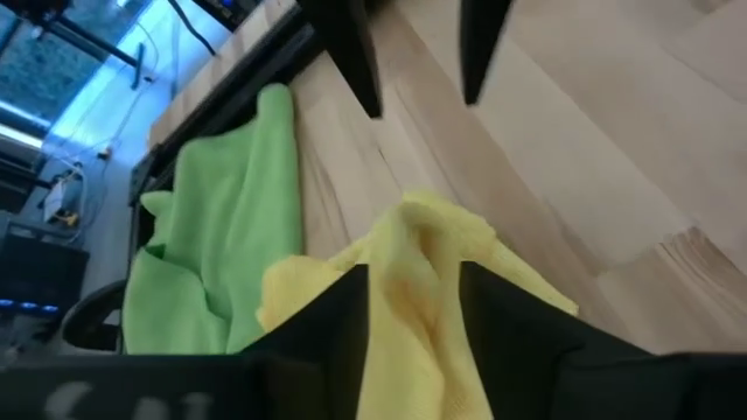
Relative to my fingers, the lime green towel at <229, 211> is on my left.
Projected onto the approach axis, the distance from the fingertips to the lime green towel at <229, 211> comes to 22.3cm.
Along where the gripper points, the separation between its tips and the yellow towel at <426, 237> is 4.5cm.
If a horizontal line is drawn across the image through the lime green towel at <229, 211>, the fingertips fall below it.
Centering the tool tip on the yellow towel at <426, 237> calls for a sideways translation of 1.0cm right.
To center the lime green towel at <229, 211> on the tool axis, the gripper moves 14.4cm left and 5.9cm down.
